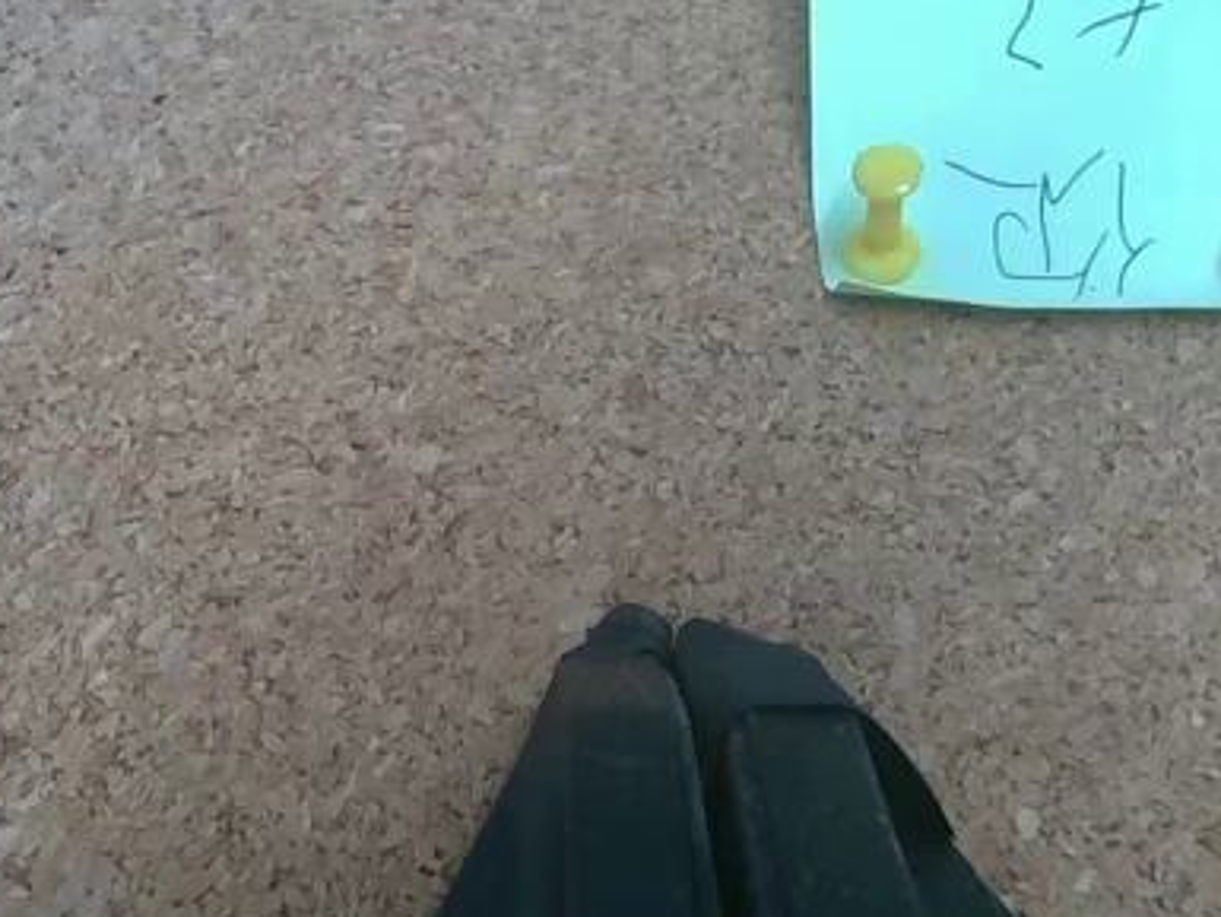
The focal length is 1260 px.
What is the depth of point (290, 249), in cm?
12.9
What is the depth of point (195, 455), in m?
0.116
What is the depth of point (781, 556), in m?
0.112
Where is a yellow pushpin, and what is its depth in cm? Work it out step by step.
Location: (886, 249)
Edges: (880, 284), (885, 147)
Size in the image = sqrt((885 - 880)**2 + (284 - 147)**2) = 137 px
Real size ~ 1.4 cm
Depth = focal length * real size / size in the image = 1260 * 1.4 / 137 = 12.9 cm
